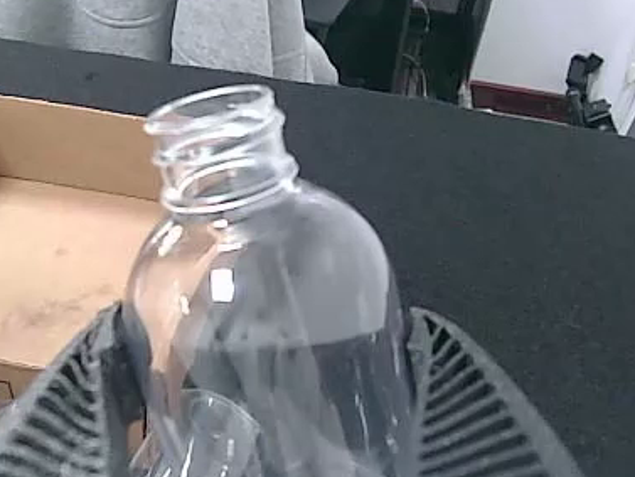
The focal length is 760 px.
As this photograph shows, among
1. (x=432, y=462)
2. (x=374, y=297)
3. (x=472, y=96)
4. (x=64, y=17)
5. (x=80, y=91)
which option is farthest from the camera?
(x=472, y=96)

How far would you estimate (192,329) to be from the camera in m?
0.117

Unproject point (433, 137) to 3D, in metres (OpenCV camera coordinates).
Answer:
(0.072, -0.063, 0.472)

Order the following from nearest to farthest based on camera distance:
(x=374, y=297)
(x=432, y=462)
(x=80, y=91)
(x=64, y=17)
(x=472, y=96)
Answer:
(x=432, y=462)
(x=374, y=297)
(x=80, y=91)
(x=64, y=17)
(x=472, y=96)

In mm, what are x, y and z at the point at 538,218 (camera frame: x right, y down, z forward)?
(121, -11, 420)

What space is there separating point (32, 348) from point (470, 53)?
5.905ft

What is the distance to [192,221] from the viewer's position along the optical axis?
118mm

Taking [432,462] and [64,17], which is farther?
[64,17]

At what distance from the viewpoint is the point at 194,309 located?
0.118 metres

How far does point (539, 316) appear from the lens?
0.364 metres

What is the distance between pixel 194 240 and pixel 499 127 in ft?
1.310

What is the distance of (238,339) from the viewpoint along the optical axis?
116mm

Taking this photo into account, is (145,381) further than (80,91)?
No

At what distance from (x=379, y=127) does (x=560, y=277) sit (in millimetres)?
151

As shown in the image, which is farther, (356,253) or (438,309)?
(438,309)

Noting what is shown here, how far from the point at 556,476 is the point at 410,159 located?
365mm

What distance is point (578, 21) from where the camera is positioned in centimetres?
180.9

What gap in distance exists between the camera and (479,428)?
0.339 feet

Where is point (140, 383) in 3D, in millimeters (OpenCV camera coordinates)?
(-29, 23, 124)

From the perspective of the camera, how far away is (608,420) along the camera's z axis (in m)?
0.322

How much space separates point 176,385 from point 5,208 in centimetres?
30.5

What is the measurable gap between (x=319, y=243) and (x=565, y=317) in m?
0.275

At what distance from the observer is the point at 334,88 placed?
1.665 feet
